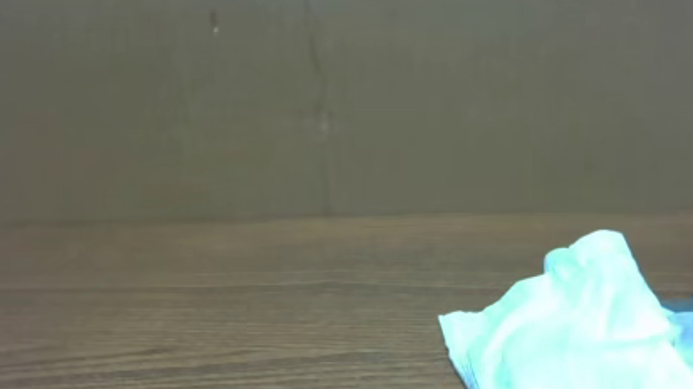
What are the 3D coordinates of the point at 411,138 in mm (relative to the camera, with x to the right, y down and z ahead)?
(71, -60, 593)

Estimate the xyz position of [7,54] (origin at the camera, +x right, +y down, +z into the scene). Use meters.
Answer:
(-0.373, -0.153, 0.608)

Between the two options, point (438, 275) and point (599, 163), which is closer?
point (438, 275)

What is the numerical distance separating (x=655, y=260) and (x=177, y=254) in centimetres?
47.3

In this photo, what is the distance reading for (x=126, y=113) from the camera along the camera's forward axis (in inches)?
24.41

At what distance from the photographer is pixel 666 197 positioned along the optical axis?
0.58m

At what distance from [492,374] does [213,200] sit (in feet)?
1.36

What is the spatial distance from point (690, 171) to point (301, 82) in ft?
1.38

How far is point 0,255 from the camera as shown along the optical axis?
61.5 centimetres

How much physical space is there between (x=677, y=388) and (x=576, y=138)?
1.123 ft

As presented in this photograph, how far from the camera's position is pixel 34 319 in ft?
1.59

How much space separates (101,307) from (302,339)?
0.20 m

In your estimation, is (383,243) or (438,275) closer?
(438,275)

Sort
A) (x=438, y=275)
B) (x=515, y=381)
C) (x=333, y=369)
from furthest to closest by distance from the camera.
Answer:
1. (x=438, y=275)
2. (x=333, y=369)
3. (x=515, y=381)

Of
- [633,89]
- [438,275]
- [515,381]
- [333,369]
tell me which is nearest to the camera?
[515,381]

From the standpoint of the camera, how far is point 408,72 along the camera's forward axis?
56.8 centimetres

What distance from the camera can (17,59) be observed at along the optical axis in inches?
23.99

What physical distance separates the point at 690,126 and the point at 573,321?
0.31m

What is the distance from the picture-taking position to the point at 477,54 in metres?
0.55

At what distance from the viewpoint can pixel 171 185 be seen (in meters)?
0.65

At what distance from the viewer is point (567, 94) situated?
0.56 m

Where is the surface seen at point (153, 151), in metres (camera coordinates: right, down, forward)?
(-0.223, -0.049, 0.636)
